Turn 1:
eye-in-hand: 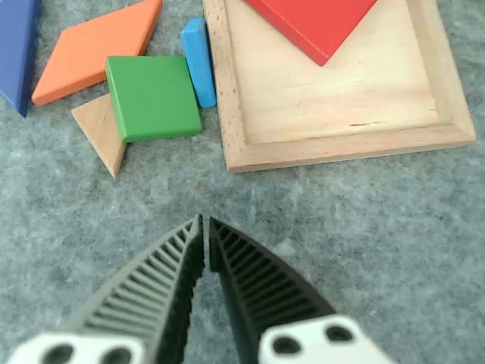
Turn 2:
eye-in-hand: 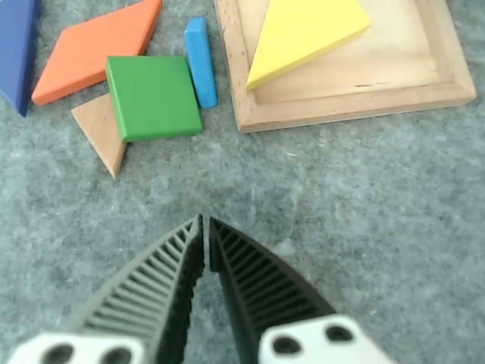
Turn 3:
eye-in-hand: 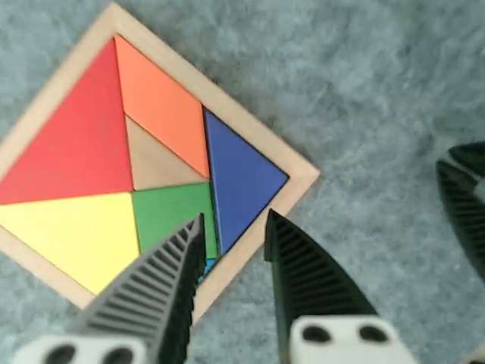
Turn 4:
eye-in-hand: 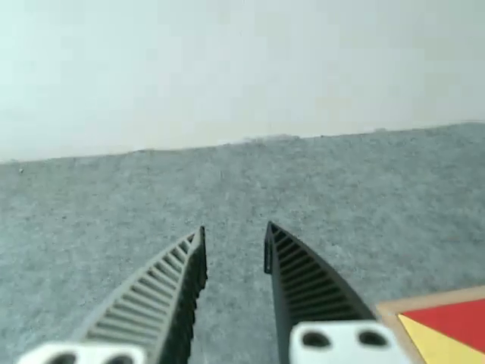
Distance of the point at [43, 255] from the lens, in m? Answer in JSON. {"estimate_m": 0.273}
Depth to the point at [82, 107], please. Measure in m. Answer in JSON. {"estimate_m": 0.428}
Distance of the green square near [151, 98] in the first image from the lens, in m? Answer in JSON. {"estimate_m": 0.151}
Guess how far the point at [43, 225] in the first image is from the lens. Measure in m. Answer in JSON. {"estimate_m": 0.148}
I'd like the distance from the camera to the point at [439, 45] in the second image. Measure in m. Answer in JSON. {"estimate_m": 0.175}
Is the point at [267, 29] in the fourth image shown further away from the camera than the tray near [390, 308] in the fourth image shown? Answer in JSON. {"estimate": true}
